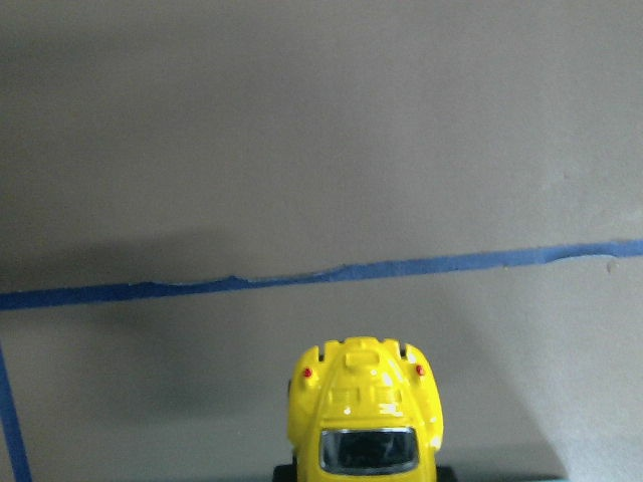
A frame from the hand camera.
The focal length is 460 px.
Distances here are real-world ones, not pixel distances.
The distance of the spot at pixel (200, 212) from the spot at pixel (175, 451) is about 14.5 cm.
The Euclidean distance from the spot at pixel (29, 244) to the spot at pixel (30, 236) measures 0.5 cm.
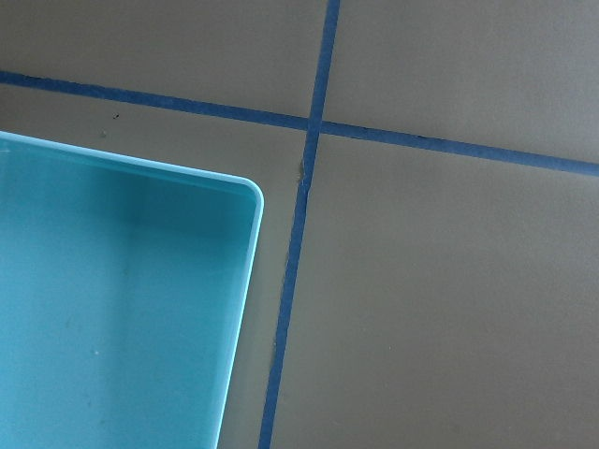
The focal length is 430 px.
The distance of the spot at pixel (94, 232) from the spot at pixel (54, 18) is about 17.7 cm.
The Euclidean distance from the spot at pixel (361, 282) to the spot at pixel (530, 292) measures 14.2 cm.
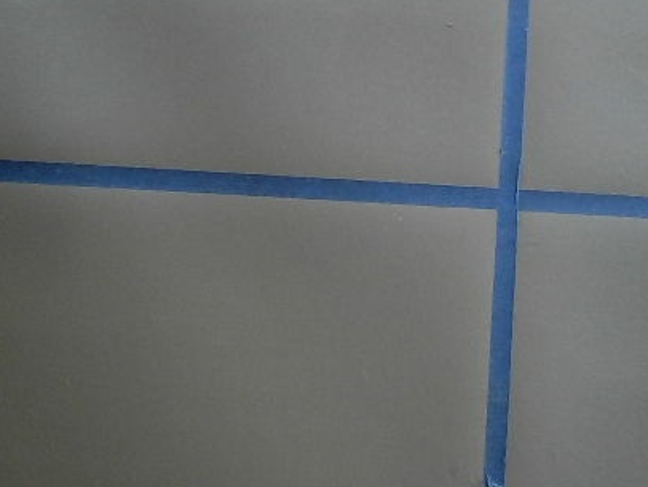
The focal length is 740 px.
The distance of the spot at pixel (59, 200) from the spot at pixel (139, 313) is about 6.2 cm.
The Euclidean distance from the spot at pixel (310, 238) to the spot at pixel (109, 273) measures 9.2 cm.
